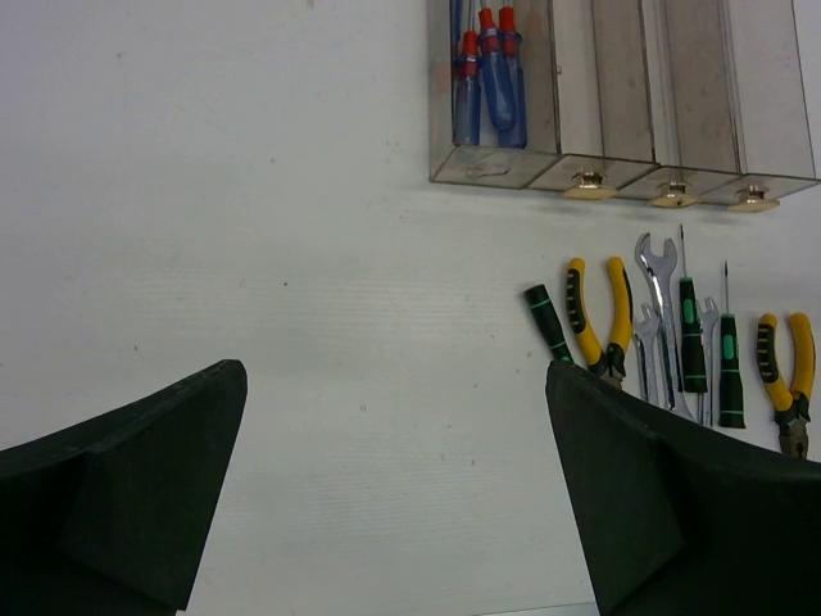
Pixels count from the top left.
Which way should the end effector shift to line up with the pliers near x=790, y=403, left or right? right
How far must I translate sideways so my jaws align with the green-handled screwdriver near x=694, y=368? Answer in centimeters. 23.6 to the right
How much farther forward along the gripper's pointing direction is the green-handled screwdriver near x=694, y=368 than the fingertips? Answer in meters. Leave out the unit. 0.141
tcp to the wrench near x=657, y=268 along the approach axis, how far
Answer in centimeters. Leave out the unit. 21.4
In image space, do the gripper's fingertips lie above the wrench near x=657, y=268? no
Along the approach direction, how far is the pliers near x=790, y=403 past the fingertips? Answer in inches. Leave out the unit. 5.0
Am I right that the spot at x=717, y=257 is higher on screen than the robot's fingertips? yes
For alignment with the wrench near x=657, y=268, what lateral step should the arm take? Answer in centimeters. 21.1 to the right
